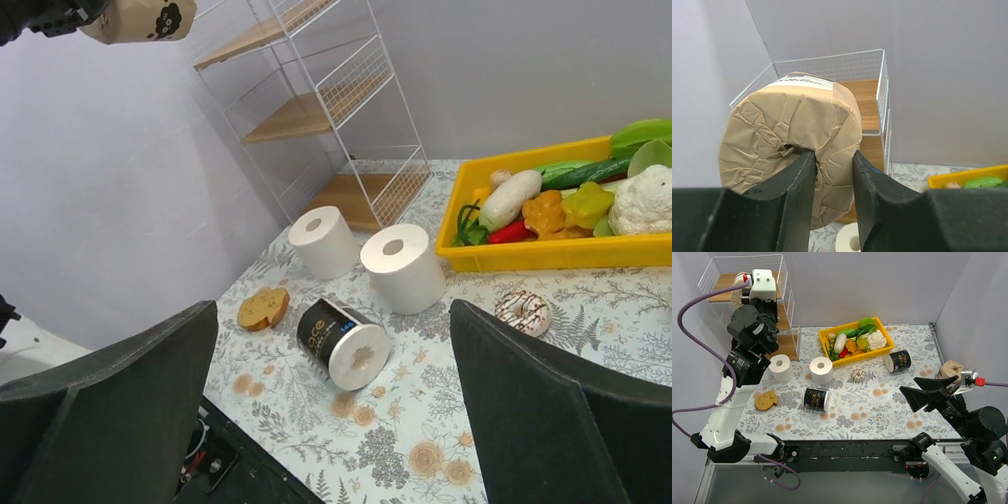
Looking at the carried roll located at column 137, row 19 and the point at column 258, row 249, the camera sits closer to the carried roll located at column 137, row 19.
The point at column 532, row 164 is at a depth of 71.9 cm.
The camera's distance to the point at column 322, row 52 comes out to 94.9 cm.
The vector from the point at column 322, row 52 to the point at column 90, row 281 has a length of 70.2 cm.
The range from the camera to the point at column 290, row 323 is 77.5 cm.
